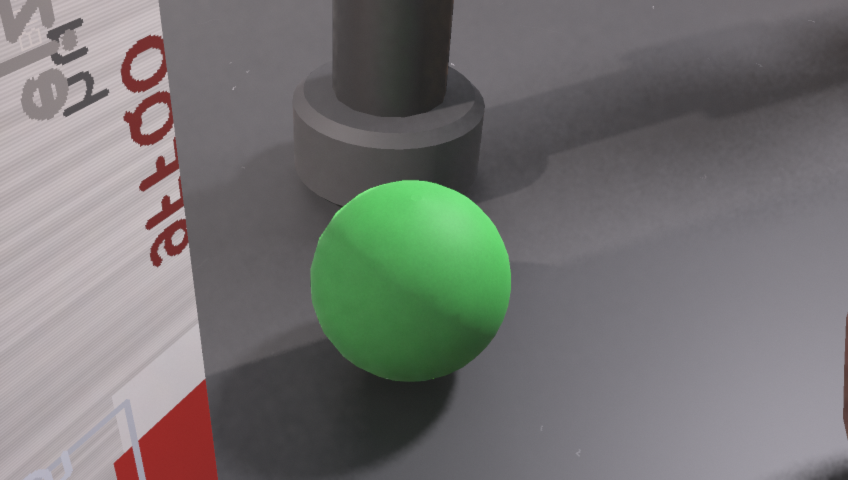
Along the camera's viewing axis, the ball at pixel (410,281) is 22.3 cm out.
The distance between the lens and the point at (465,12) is 48.0 cm.
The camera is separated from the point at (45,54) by 12.7 cm.
